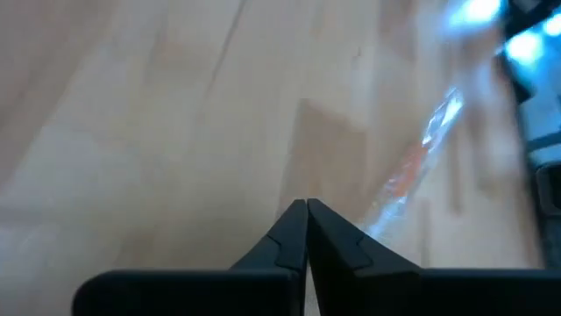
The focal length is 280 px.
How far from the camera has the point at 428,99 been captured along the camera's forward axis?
0.662ft

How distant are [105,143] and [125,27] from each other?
1.89 inches

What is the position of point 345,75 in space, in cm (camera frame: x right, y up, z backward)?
(3.7, 4.9, -16.5)

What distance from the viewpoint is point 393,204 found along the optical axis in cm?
15.6

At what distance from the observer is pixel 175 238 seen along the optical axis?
0.323ft

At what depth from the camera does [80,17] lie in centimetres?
10.2

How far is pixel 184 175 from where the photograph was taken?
0.346ft

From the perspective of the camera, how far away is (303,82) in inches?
5.78

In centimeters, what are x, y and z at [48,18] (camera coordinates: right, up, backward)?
(-8.1, 4.9, -9.7)

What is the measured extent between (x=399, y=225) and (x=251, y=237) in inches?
3.42

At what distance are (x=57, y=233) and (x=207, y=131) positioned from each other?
58 millimetres

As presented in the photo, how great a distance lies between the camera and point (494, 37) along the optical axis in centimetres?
29.8

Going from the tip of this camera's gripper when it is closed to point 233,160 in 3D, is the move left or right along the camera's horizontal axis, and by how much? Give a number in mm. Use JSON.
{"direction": "left", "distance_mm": 30}

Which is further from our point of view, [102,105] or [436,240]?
[436,240]

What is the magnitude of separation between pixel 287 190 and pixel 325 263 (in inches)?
2.02

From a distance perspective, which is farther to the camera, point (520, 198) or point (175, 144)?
point (520, 198)

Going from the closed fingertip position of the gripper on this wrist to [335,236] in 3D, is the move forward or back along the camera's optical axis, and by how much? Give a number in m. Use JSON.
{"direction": "back", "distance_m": 0.036}

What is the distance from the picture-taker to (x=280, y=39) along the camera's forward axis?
14.7 cm

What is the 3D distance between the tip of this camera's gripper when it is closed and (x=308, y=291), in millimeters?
36

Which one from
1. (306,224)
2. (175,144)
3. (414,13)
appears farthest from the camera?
(414,13)

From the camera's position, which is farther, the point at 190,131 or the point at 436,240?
the point at 436,240

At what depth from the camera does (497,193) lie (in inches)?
8.42

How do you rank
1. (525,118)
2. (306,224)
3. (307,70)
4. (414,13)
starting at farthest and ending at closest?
(525,118), (414,13), (307,70), (306,224)

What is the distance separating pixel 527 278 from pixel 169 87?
0.116 meters

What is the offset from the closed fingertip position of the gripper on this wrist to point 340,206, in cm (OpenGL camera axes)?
(1.8, -0.3, -2.8)

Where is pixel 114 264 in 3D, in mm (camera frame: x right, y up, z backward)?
(-53, -33, -88)
